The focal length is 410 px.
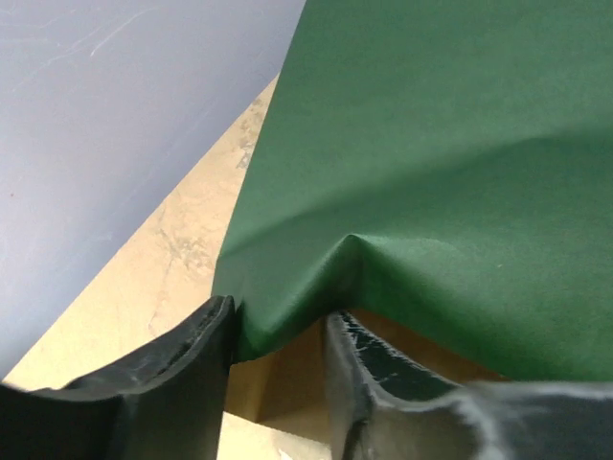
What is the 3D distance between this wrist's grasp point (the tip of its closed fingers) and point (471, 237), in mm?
73

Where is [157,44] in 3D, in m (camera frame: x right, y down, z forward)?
(-0.140, -0.174, 0.384)

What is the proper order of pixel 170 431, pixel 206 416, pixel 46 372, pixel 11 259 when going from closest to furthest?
pixel 170 431, pixel 206 416, pixel 46 372, pixel 11 259

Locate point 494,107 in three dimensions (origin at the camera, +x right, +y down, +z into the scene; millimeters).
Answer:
(84, -54, 185)

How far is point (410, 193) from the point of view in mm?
170

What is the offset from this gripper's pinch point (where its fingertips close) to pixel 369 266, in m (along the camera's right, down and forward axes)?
(0.034, -0.012, 0.004)

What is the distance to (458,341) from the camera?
5.49 inches

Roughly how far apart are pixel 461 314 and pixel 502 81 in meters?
0.116

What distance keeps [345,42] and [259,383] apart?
18.8 centimetres

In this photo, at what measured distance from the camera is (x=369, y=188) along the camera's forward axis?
17.8 cm

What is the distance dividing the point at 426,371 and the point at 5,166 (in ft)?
1.338

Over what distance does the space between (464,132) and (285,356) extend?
122 mm

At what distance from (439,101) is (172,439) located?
0.181m

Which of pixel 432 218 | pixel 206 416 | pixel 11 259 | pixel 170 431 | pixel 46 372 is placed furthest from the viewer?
pixel 11 259

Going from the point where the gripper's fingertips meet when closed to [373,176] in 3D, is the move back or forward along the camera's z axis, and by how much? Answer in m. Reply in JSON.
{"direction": "forward", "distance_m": 0.034}

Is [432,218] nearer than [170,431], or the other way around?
[170,431]

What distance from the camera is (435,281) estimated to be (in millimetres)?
143

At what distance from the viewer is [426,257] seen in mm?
146

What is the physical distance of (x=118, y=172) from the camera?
0.420 metres

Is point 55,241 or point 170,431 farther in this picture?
point 55,241

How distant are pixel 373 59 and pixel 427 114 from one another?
52 mm

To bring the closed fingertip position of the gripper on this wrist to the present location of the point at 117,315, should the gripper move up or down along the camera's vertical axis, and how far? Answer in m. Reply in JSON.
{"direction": "down", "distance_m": 0.051}

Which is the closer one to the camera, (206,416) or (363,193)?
(206,416)

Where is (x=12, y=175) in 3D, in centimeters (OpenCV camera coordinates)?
(-26.5, -4.9, 36.3)

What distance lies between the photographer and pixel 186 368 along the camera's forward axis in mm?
82

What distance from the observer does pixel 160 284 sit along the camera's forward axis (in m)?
0.352

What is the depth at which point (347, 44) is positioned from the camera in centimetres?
23.4
